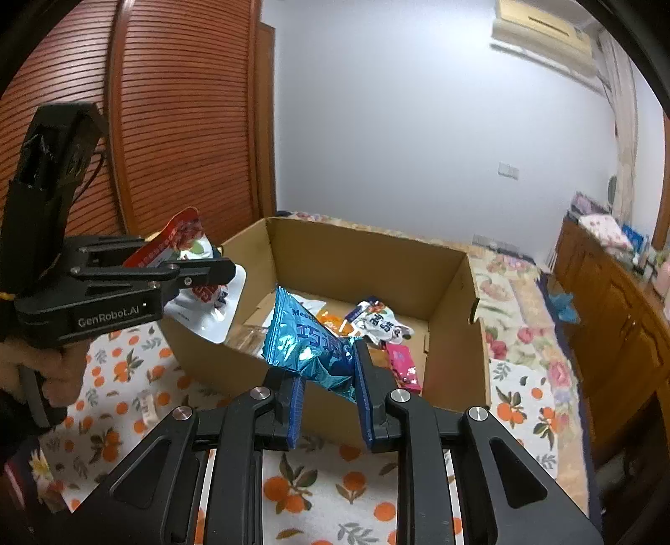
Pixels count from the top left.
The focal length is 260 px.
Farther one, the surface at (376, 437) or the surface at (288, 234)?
The surface at (288, 234)

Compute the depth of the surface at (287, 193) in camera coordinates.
228.5 cm

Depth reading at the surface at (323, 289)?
41.6 cm

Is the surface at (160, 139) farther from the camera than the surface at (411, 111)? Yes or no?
No

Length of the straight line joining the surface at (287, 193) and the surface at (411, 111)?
131.0 cm

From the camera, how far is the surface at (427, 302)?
35.9 cm

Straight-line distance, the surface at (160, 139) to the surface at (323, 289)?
80.2 cm

